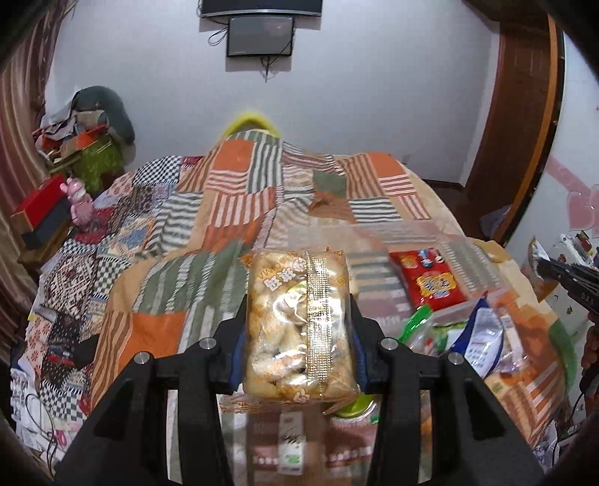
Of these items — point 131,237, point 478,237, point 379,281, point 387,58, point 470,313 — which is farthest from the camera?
point 478,237

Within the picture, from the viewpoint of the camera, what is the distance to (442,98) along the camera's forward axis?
1.361 meters

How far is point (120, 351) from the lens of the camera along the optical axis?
222mm

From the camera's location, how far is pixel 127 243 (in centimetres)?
51.9

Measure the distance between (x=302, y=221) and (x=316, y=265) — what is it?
38.6 centimetres

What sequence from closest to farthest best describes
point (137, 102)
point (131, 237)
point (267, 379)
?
point (267, 379) < point (131, 237) < point (137, 102)

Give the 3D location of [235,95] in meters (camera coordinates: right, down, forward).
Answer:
(-0.416, -0.936, 1.214)

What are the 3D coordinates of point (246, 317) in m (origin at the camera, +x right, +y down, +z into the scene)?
(-0.023, 0.031, 0.091)

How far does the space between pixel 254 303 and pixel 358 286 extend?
22.8 centimetres

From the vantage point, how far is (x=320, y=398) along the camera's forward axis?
71 mm

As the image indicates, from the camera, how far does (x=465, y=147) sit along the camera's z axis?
1.712 metres

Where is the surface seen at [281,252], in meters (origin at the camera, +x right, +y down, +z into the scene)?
(-0.009, 0.005, 0.110)

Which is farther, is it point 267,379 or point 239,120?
point 239,120

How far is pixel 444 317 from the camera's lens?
17.4cm

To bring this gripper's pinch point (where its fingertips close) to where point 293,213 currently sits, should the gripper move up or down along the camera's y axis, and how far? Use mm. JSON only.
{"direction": "up", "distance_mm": 96}

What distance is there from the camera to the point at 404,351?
2.76 inches

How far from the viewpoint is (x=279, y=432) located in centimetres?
14.2

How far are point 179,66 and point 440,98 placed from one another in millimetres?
1955

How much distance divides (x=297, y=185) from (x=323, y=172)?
0.116 m

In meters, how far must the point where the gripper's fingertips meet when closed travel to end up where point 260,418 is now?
0.141

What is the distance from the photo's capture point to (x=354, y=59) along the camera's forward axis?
114.6cm

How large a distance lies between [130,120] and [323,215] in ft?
5.126

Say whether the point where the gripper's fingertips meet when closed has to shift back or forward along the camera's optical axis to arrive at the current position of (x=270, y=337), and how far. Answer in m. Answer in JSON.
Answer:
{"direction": "back", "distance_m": 0.046}

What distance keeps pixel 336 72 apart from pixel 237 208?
4.210 feet

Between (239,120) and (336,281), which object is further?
(239,120)

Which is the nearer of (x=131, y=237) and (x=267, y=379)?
(x=267, y=379)

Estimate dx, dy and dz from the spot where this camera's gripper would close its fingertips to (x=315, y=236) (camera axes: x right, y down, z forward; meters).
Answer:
(0.025, -0.044, 0.266)
